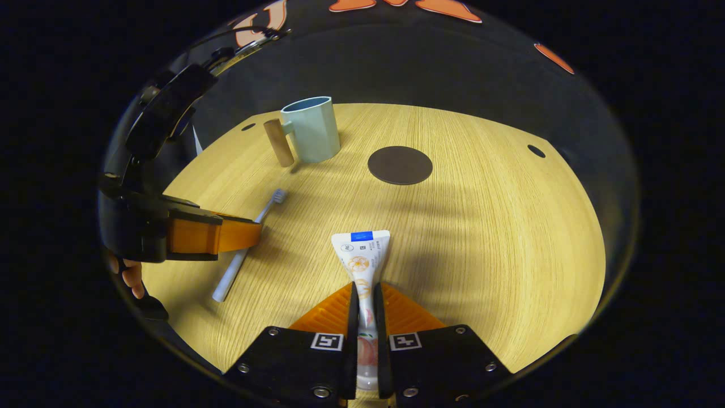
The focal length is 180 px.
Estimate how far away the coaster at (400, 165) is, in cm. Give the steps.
Real size ≈ 9.7 cm
Opposite edges: (367, 165), (433, 165)
Apparent size = 433 − 367 = 66 px
Distance from the camera = focal length × real size ÷ apparent size = 180 × 9.7 ÷ 66 = 26.5 cm
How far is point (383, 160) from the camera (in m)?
0.265
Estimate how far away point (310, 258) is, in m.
0.180
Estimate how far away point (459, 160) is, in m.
0.252
